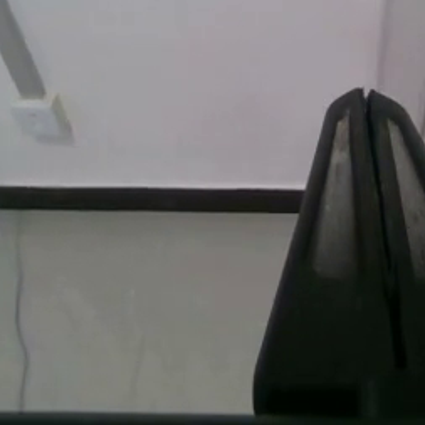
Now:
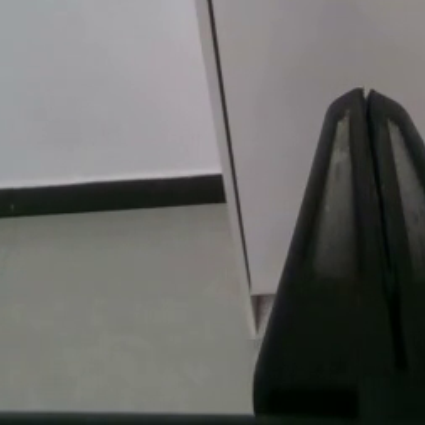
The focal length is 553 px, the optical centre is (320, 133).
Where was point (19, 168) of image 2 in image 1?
[185, 173]
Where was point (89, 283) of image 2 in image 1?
[237, 273]
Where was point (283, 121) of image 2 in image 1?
out of view
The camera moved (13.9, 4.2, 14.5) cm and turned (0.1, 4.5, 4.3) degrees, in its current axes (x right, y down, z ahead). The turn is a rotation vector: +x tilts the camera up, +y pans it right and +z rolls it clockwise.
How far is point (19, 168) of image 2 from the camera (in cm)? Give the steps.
In image 1: (185, 173)
Lens distortion: small
Without the rotation = (185, 173) rotated by (-0.1, -4.5, -4.3) degrees = (142, 187)
Parallax in x = 142 - 19 = 123 px
Pixels from centre = 142 - 320 = -178 px
Depth = (focal length * move right - pixels from centre * move ahead) / parallax = (553 * 13.9 - (-178) * 14.5) / 123 = (7686.7 - (-2581)) / 123 = 10267.7 / 123 = 83.5 cm
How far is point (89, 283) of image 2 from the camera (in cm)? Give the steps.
In image 1: (237, 273)
Lens distortion: small
Without the rotation = (237, 273) rotated by (-0.1, -4.5, -4.3) degrees = (203, 284)
Parallax in x = 203 - 89 = 114 px
Pixels from centre = 203 - 320 = -117 px
Depth = (focal length * move right - pixels from centre * move ahead) / parallax = (553 * 13.9 - (-117) * 14.5) / 114 = (7686.7 - (-1696.5)) / 114 = 9383.2 / 114 = 82.3 cm
